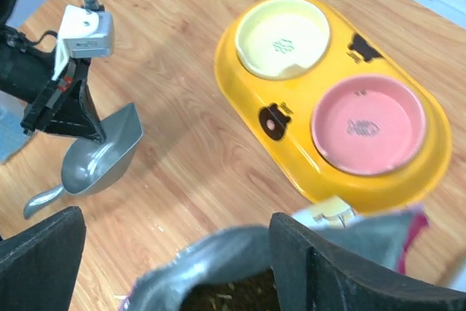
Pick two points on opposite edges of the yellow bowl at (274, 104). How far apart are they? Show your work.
Real size ≈ 19.8 cm
Opposite edges: (277, 162), (385, 53)
Size in pixels = sqrt((385 - 277)^2 + (162 - 53)^2) = 153 px
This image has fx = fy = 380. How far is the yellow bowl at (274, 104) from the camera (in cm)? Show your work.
Distance from the camera = focal length * real size / size in pixels = 380 * 19.8 / 153 = 49.2 cm
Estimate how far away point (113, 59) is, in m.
0.657
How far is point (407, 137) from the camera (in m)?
0.457
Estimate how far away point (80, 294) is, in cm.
55.1
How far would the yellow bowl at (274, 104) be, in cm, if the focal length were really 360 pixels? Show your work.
Distance from the camera = focal length * real size / size in pixels = 360 * 19.8 / 153 = 46.6 cm
